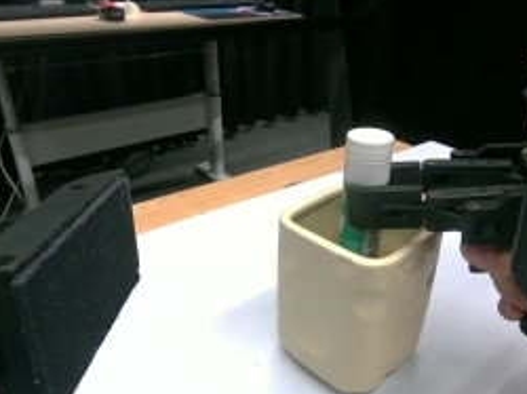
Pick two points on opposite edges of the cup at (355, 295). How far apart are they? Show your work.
True span: about 10.4 cm
Endpoints: (279, 258), (421, 328)
Span in pixels = sqrt((421 - 279)^2 + (328 - 258)^2) = 158 px
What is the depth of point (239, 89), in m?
2.488
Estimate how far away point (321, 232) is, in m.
0.317
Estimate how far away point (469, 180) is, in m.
0.269
